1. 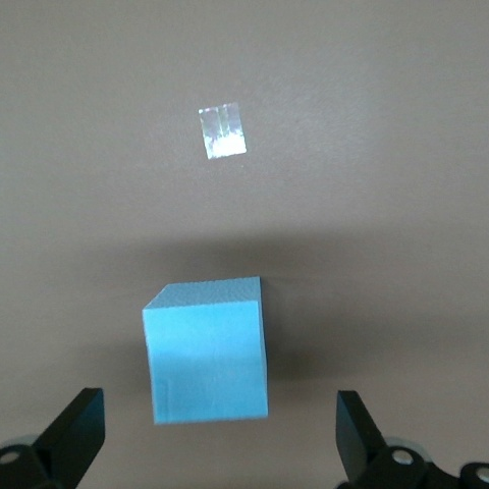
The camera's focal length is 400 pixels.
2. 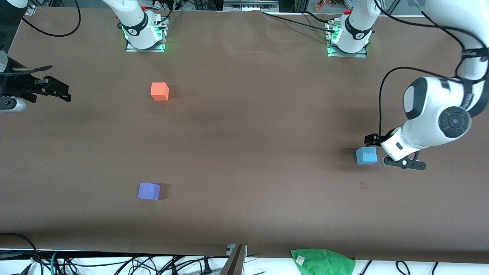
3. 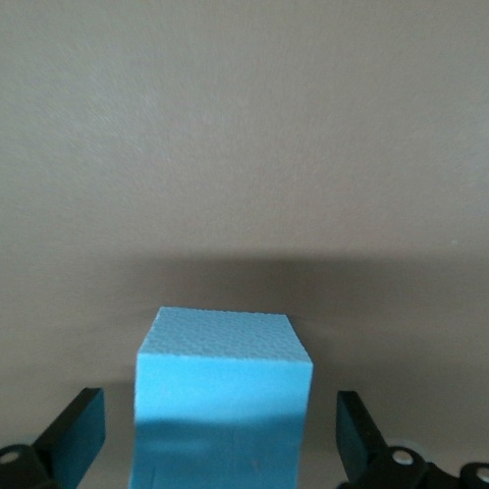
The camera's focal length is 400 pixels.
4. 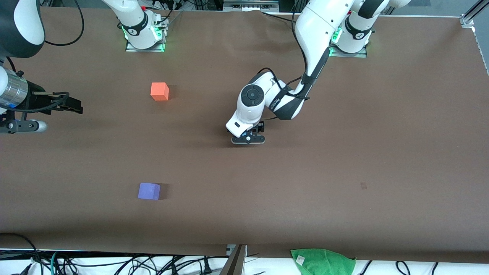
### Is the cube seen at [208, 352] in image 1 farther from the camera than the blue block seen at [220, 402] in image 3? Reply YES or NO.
YES

